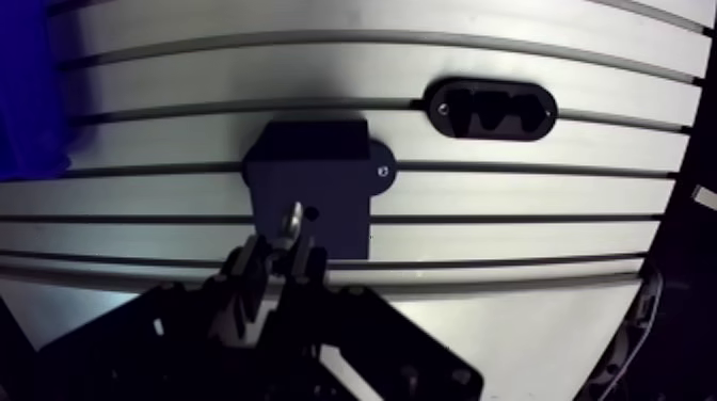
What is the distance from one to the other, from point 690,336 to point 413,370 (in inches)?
125.63

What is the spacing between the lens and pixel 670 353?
214.0 centimetres

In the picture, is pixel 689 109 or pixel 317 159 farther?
pixel 689 109

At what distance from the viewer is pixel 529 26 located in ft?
0.837

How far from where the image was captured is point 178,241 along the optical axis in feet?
1.156

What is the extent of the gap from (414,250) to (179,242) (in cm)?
21.4

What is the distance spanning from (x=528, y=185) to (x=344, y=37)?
193mm

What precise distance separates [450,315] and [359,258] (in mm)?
164

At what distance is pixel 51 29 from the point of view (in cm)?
24.2

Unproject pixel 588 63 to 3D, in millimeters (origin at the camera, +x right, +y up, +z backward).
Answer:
(184, 117, -268)

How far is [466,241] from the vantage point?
356mm

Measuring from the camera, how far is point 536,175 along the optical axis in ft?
1.053

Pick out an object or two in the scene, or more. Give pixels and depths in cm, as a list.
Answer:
- dark blue block (314, 187): 24.6 cm

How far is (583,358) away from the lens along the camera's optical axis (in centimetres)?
44.2

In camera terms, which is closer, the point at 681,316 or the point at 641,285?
the point at 641,285

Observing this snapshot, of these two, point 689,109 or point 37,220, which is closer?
point 689,109

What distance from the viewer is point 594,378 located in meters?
0.473

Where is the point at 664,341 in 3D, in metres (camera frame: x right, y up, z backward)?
(2.073, -0.871, -2.051)
